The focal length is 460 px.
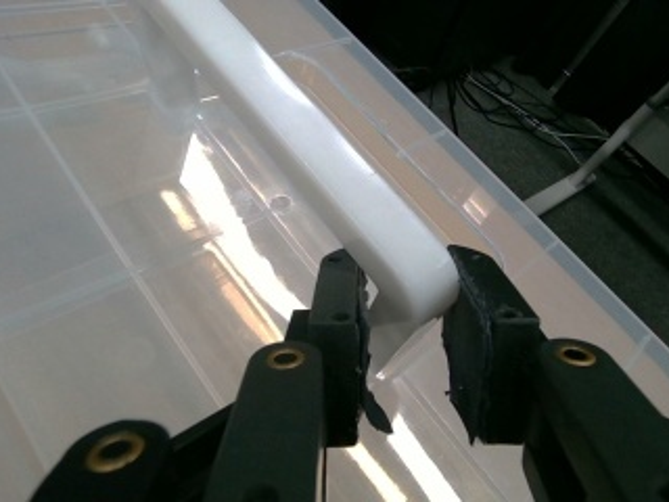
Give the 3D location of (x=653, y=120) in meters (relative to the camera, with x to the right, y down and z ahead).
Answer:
(0.986, -0.405, 1.329)

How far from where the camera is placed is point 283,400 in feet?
0.206

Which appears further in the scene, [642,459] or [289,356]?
[289,356]

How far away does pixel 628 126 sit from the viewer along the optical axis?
1357 mm

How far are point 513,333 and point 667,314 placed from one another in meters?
1.695

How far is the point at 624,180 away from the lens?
1.722 m

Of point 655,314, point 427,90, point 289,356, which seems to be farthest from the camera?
point 427,90

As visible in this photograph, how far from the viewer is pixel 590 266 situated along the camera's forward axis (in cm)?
142.1

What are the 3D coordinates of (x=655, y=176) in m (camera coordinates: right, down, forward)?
(1.278, -0.296, 1.712)

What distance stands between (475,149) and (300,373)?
1638 millimetres

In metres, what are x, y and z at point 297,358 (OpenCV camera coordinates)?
(-0.006, 0.017, 0.072)

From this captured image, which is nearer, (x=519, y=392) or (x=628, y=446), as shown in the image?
(x=628, y=446)

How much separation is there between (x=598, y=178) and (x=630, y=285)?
47.6 centimetres

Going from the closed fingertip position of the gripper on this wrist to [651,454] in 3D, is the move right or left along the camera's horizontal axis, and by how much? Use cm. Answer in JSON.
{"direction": "right", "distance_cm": 1.9}

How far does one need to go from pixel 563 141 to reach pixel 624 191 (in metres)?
0.303

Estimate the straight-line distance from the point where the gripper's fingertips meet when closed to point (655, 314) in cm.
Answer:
163.2

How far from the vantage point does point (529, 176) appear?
1577 mm

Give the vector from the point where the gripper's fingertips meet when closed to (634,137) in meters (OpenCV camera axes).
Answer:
(0.950, -0.375, 1.280)

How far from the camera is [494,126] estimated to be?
1685 millimetres

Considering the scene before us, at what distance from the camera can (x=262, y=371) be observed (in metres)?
0.069

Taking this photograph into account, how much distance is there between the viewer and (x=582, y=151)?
1728 mm

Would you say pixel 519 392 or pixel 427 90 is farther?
pixel 427 90

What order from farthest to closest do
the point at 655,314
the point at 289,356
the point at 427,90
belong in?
the point at 427,90 → the point at 655,314 → the point at 289,356

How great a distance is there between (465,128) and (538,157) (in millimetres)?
304

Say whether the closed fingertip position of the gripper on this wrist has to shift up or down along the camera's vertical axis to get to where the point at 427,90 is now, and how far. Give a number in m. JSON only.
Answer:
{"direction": "up", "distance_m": 0.605}

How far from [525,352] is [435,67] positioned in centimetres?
165.1

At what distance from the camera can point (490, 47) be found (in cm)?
174.8
